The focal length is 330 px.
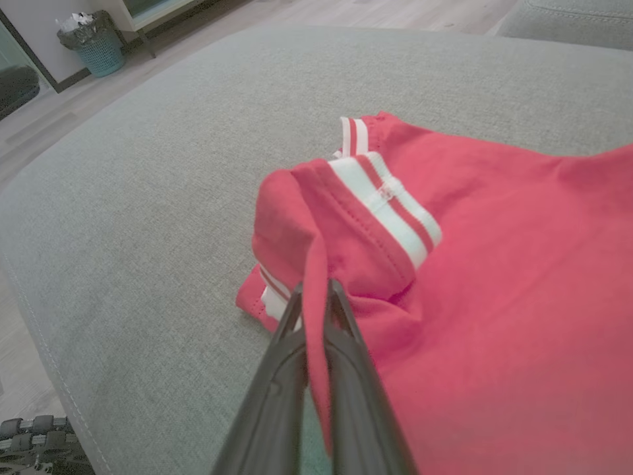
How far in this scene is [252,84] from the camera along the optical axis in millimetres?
355

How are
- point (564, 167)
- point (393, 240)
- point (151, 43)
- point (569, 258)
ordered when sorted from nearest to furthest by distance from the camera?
point (393, 240), point (569, 258), point (564, 167), point (151, 43)

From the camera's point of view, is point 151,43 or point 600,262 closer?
point 600,262

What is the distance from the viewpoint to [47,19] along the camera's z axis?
1.524 metres

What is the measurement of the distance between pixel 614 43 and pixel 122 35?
201.4 cm

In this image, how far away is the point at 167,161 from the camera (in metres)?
0.295

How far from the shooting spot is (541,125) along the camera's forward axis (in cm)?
20.6

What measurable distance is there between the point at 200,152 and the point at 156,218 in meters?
0.074

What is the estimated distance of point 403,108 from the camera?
0.253m

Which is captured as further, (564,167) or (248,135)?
(248,135)

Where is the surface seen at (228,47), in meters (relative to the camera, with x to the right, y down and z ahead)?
(-0.126, -0.271, 0.481)

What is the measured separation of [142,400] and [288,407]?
0.494 feet

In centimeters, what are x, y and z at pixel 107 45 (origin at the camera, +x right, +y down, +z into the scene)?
(-101.7, -93.0, 160.8)

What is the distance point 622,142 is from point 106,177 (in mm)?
396

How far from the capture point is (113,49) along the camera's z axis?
1.639m

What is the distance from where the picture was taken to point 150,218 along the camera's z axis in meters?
0.251

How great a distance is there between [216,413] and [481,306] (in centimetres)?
13.0

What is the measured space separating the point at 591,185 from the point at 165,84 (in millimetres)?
472

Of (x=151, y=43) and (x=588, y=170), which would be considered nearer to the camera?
(x=588, y=170)

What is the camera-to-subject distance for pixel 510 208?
14.9 cm

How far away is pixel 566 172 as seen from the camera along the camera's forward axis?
0.150m

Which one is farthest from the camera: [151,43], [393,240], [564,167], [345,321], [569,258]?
[151,43]

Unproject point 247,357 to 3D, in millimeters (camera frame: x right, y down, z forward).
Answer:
(-35, 61, 160)
